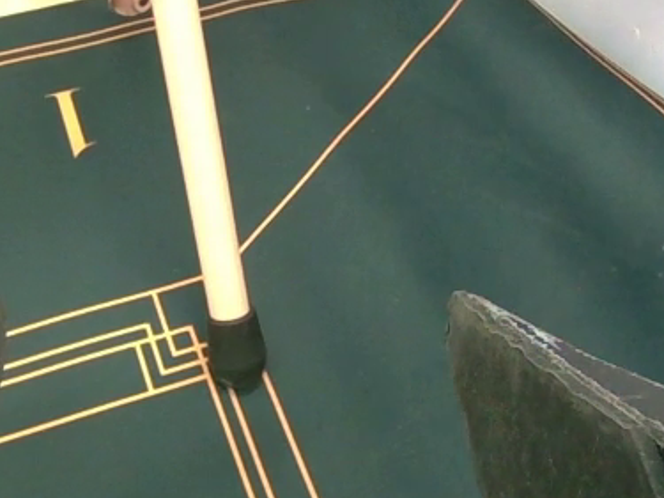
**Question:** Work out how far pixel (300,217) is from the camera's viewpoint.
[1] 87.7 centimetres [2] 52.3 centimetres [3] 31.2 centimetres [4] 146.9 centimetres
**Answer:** 3

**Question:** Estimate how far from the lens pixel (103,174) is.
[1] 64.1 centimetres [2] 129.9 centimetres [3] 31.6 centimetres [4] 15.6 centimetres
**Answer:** 3

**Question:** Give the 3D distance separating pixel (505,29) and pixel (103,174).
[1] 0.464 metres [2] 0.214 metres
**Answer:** 2

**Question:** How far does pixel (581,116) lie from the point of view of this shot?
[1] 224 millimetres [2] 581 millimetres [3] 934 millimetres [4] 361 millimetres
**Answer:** 4

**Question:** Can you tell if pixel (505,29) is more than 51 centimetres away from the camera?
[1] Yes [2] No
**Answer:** 2

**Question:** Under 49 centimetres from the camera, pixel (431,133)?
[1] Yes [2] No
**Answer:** 1

